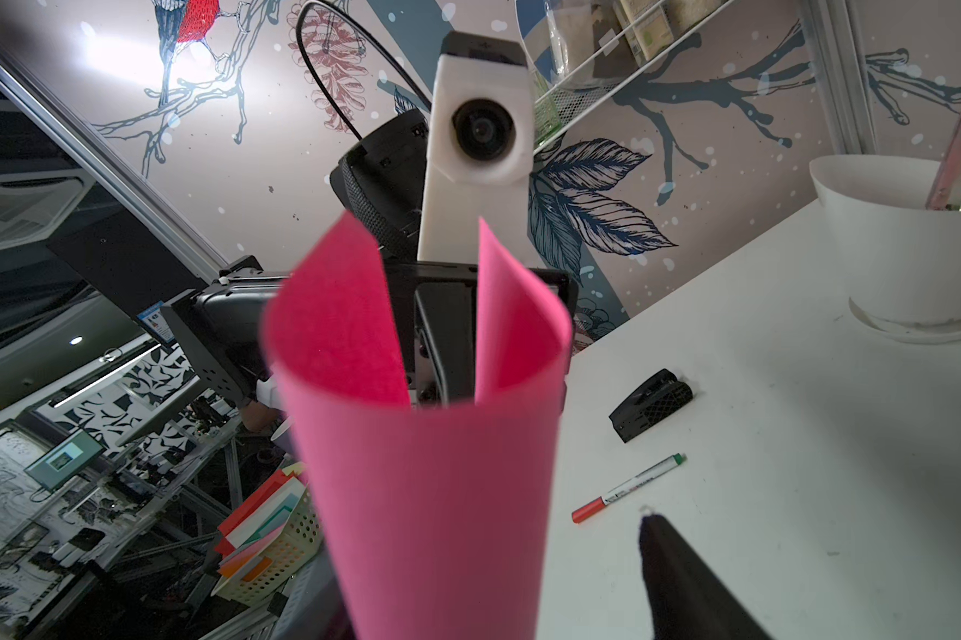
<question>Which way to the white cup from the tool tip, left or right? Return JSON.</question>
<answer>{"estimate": "right"}</answer>
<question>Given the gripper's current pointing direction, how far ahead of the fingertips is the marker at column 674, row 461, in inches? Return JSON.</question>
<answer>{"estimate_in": 9.5}</answer>
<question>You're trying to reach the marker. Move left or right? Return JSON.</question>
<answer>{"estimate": "right"}</answer>
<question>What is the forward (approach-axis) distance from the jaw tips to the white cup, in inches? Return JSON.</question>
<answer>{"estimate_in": 9.1}</answer>
